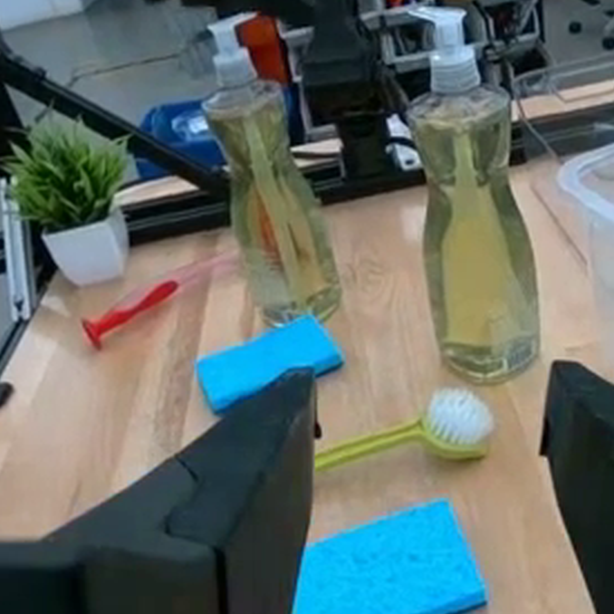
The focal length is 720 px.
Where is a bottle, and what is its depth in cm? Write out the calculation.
Position in the image: (481, 280)
Edge pixels: (447, 9), (494, 379)
Apparent size = √((494 − 447)² + (379 − 9)²) = 373 px
True size ≈ 24.5 cm
Depth = focal length × true size ÷ apparent size = 720 × 24.5 ÷ 373 = 47.3 cm
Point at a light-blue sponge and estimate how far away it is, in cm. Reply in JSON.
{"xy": [387, 574], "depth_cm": 37.7}
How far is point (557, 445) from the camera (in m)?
0.099
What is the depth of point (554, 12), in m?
4.029
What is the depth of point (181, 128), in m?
2.544
